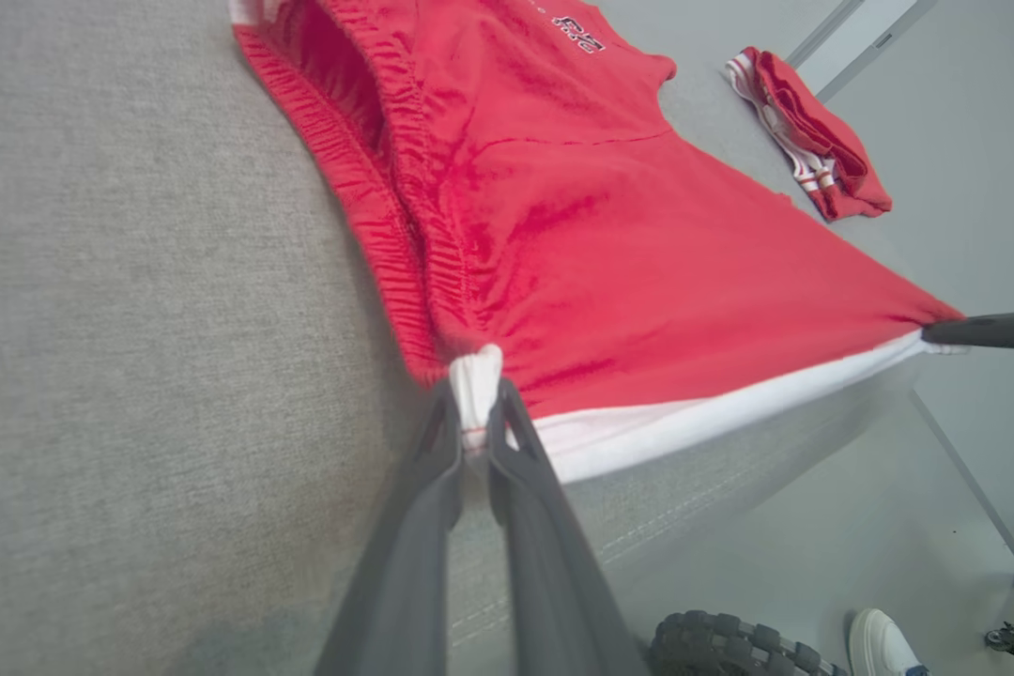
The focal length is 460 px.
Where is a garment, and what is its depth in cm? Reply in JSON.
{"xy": [818, 142], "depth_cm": 38.8}
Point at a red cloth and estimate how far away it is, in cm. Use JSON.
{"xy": [572, 242], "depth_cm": 17.8}
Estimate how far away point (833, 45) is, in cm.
100.5
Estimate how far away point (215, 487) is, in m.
0.118
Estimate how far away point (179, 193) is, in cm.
13.9
